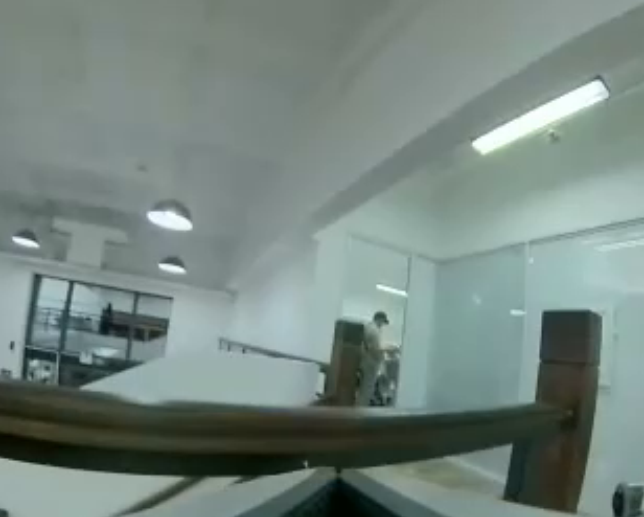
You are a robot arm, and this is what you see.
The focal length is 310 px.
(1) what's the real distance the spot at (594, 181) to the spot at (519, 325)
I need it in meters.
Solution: Around 1.47m.
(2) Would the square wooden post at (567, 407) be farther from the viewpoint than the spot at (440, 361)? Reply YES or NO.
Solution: NO.
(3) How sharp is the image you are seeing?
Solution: Soft and somewhat blurry
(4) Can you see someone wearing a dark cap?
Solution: Yes, someone in a dark cap is standing in the background.
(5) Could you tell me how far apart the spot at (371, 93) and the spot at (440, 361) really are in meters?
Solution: Around 2.84m.
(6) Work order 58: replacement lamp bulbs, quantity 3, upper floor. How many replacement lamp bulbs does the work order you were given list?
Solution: 3 bulbs
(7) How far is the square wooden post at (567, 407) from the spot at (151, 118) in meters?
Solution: Around 4.54m.
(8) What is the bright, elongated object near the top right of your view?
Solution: It is a lit linear ceiling light.
